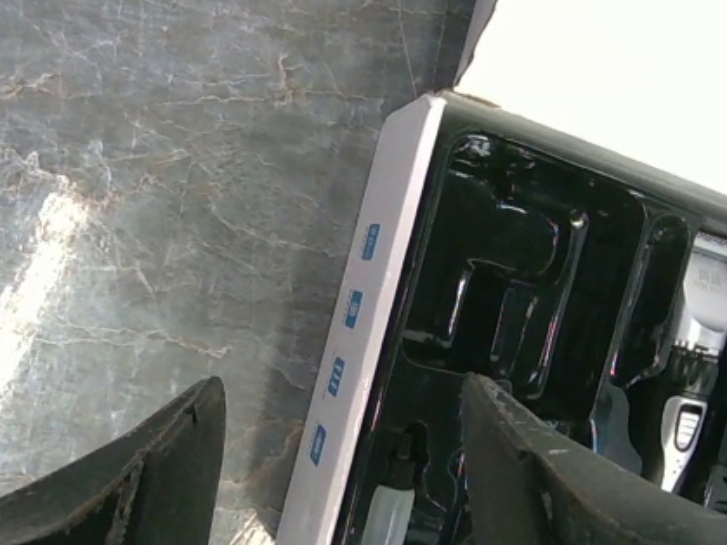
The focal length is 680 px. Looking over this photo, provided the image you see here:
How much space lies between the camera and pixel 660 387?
0.32 meters

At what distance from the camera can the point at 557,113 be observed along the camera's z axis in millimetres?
275

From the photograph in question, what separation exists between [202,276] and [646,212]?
197 millimetres

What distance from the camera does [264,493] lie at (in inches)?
12.22

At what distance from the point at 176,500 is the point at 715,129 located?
28.5 cm

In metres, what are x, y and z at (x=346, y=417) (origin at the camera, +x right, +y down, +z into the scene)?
(-0.007, 0.055, 0.257)

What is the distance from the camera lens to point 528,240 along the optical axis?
32.5 cm

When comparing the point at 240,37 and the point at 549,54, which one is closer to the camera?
the point at 549,54

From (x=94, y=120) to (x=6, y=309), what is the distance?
0.09 meters

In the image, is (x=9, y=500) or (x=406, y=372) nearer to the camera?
(x=9, y=500)

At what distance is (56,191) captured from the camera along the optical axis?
0.28 meters

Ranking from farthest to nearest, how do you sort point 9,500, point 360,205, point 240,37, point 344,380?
point 360,205 → point 240,37 → point 344,380 → point 9,500

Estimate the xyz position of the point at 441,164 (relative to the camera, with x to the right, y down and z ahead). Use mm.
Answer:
(30, -41, 266)

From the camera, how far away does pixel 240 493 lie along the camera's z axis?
30.7 cm

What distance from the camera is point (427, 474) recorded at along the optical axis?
0.28 metres

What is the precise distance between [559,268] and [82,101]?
8.91 inches

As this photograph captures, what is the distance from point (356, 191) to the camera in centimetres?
31.6

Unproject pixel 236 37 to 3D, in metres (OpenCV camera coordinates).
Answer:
(-0.054, -0.100, 0.295)

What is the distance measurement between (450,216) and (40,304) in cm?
18.0

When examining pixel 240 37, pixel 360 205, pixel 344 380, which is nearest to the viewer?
pixel 344 380

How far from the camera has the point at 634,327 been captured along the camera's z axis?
319 millimetres

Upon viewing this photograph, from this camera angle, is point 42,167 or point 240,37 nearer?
point 42,167

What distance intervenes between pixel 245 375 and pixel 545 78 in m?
0.18
